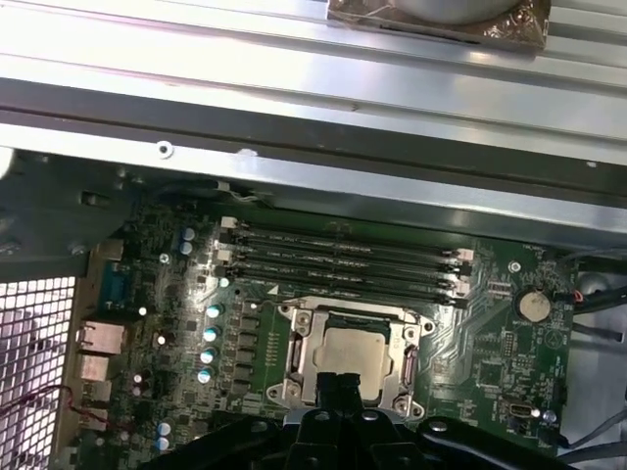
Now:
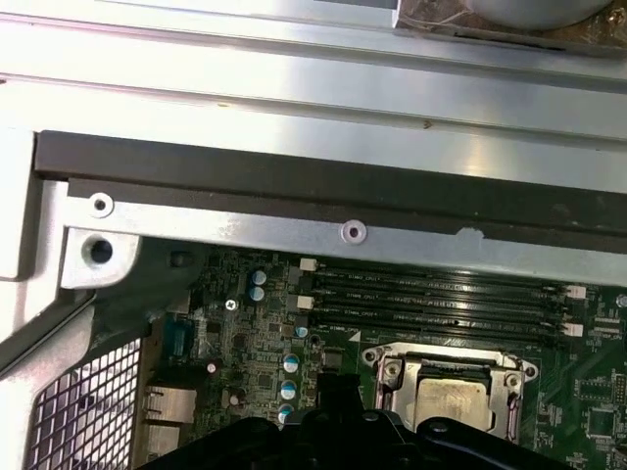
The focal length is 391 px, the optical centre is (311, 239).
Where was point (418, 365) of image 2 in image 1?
[326, 316]
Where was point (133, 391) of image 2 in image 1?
[66, 322]
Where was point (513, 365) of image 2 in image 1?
[413, 320]
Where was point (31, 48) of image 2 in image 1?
out of view
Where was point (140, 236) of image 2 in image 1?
[13, 149]
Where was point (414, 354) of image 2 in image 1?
[325, 307]
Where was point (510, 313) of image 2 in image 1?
[412, 274]
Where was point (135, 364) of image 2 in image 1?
[69, 299]
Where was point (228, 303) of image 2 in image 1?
[162, 256]
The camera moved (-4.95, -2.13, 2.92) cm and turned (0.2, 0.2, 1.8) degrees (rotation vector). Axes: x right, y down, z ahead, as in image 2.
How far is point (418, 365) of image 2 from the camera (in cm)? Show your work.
Same point in image 1: (326, 316)
Lens distortion: small
Without the rotation = (326, 316) rotated by (-0.2, -0.2, -1.8) degrees = (327, 317)
Parallax in x = 327 - 418 = -91 px
Pixels from centre = 327 - 311 = 16 px
Depth = (focal length × move right - pixels from centre × move ahead) / parallax = (391 × (-4.95) - 16 × 2.92) / (-91) = (-1935.45 - 46.72) / (-91) = -1982.17 / (-91) = 21.8 cm
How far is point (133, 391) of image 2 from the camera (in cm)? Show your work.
Same point in image 1: (66, 322)
Lens distortion: small
Without the rotation = (66, 322) rotated by (-0.2, -0.2, -1.8) degrees = (67, 331)
Parallax in x = 67 - 133 = -66 px
Pixels from centre = 67 - 311 = -244 px
Depth = (focal length × move right - pixels from centre × move ahead) / parallax = (391 × (-4.95) - (-244) × 2.92) / (-66) = (-1935.45 - (-712.48)) / (-66) = -1222.97 / (-66) = 18.5 cm
